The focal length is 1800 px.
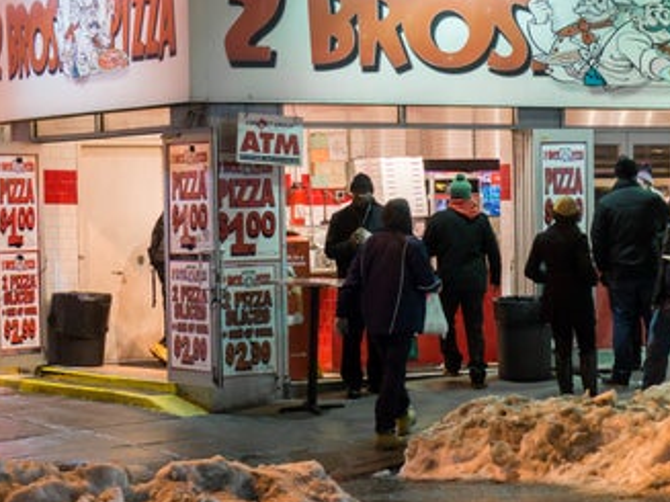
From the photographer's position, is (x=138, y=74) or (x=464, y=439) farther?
(x=138, y=74)

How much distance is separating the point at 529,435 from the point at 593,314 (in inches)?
132

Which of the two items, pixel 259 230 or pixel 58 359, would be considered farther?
pixel 58 359

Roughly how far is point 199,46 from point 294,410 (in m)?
3.24

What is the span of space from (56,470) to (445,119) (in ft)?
27.1

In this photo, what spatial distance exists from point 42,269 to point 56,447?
5.12 metres

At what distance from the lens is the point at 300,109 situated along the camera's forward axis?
16827 mm

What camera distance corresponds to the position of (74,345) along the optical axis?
18.7 meters

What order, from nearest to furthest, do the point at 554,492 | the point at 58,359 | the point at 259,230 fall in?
1. the point at 554,492
2. the point at 259,230
3. the point at 58,359

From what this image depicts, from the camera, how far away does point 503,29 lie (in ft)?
55.5

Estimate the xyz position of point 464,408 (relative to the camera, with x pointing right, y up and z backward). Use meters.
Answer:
(0.92, -1.13, -12.81)

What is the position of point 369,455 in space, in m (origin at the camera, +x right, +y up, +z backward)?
(0.26, -1.51, -13.29)

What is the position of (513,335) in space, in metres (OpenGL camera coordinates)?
(1.67, -0.79, -16.82)

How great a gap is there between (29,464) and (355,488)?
274 centimetres

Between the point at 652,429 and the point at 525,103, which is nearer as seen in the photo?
the point at 652,429

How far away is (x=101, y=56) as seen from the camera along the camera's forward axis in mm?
16958

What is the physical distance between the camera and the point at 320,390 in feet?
55.3

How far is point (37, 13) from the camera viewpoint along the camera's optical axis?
18.1 meters

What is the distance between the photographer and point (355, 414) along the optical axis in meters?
15.4

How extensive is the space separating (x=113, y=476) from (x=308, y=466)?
1269 millimetres

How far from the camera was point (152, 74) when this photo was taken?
16.2m

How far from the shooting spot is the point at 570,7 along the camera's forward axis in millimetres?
17210

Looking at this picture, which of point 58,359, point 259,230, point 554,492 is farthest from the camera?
point 58,359
